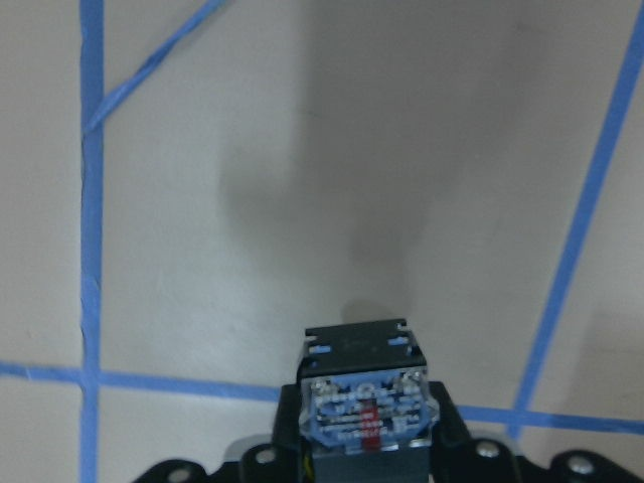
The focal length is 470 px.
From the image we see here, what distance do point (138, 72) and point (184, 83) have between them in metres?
0.020

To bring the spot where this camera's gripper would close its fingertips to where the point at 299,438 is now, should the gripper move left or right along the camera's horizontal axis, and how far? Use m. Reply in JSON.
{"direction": "left", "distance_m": 0.019}

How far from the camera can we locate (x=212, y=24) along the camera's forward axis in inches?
7.90

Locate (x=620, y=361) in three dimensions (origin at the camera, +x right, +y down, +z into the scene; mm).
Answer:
(169, 68, 266)

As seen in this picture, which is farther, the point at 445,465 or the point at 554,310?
the point at 554,310

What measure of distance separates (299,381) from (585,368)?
0.654 feet

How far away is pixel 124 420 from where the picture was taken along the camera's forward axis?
0.853 ft

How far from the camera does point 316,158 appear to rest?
0.221 m

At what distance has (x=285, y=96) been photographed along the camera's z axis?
0.695 ft

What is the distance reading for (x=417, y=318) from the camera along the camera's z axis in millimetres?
251

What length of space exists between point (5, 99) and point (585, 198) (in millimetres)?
277

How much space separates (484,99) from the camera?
0.217 metres

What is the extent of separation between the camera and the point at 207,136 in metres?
0.215

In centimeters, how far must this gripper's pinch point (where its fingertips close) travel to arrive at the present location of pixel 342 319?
9.0

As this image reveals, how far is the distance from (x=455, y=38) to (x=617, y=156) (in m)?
0.101

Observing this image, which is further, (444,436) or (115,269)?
(115,269)

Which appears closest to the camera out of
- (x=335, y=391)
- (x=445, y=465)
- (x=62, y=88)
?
(x=445, y=465)

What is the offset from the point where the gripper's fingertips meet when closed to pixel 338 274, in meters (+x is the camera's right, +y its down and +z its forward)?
(-0.005, -0.042, 0.080)

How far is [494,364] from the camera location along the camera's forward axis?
0.262m

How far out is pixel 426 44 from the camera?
208 millimetres

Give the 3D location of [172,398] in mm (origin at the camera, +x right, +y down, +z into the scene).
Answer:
(-84, 86, 257)

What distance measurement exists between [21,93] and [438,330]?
231 millimetres

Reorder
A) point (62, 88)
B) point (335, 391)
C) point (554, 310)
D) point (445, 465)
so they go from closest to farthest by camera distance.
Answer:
point (445, 465) → point (335, 391) → point (62, 88) → point (554, 310)

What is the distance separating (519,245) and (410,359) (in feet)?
0.417

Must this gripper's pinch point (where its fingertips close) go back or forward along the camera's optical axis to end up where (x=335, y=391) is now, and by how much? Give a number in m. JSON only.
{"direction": "back", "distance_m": 0.022}

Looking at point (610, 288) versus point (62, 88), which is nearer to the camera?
point (62, 88)

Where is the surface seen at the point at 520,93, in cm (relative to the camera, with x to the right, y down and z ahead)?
(9.1, -7.0, 21.7)
